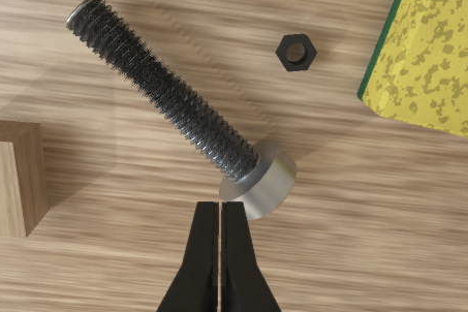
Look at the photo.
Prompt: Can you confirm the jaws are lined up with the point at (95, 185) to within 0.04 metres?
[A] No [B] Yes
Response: [A] No

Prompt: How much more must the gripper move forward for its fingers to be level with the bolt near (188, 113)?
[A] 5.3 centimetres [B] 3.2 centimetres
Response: [A] 5.3 centimetres

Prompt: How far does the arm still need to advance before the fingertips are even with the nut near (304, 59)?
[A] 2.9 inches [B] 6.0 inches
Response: [A] 2.9 inches

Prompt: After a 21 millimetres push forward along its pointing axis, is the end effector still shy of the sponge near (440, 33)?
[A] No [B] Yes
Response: [B] Yes

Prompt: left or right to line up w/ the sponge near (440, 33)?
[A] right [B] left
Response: [A] right

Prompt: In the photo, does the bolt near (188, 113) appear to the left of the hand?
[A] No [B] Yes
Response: [B] Yes

